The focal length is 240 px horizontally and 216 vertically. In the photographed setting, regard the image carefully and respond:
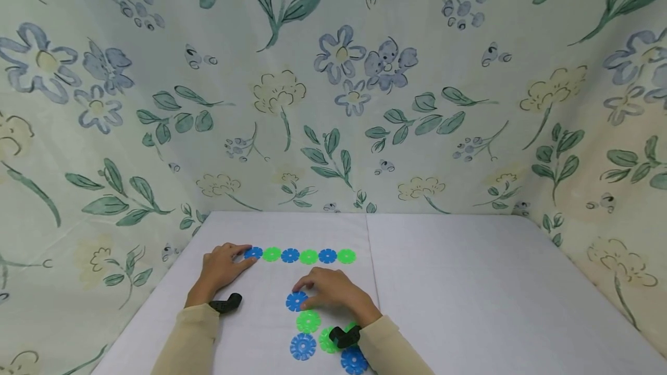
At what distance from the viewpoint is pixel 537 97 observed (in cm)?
53.7

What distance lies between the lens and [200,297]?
497 mm

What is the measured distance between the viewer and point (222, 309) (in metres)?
0.503

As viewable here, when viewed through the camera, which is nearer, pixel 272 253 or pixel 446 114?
pixel 446 114

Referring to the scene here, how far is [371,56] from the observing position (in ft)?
1.614

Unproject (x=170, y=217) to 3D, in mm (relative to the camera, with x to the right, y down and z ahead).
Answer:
(-404, 85, 625)

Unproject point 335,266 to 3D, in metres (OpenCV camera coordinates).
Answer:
(0.018, 0.221, 0.614)

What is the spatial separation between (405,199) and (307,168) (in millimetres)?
314

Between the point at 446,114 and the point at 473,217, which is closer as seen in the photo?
the point at 446,114

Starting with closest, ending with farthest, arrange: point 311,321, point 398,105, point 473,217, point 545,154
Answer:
point 311,321 < point 398,105 < point 545,154 < point 473,217

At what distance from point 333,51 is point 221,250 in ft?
1.857

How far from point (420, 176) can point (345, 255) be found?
0.317 m

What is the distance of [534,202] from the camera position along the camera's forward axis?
0.730 meters

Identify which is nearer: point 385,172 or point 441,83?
point 441,83

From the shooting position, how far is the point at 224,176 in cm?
70.5

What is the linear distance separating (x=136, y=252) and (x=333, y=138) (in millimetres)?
524

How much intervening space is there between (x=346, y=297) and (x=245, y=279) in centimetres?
25.8

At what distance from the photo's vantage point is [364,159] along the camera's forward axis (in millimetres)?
654

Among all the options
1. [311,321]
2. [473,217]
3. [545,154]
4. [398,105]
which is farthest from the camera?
[473,217]

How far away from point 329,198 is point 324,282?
1.018ft

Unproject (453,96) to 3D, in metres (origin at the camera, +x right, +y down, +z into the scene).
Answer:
(0.275, -0.224, 0.540)

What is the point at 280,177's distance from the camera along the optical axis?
698 millimetres

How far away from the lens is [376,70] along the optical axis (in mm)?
513
